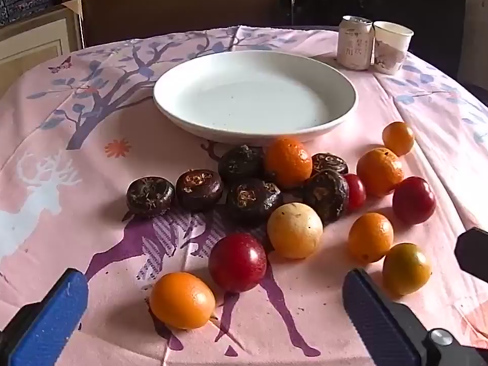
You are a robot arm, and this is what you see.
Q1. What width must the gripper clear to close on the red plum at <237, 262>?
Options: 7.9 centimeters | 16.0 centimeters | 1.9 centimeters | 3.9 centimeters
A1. 3.9 centimeters

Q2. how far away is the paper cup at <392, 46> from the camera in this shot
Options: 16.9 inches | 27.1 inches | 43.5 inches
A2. 16.9 inches

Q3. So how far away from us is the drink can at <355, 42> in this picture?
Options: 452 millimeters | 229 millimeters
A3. 452 millimeters

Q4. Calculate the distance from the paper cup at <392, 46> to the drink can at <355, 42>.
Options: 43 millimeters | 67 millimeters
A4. 67 millimeters

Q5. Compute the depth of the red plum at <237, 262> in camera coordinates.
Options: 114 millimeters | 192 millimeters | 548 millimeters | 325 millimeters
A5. 192 millimeters

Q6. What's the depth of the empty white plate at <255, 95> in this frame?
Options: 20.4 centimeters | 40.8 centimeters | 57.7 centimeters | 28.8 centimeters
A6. 40.8 centimeters

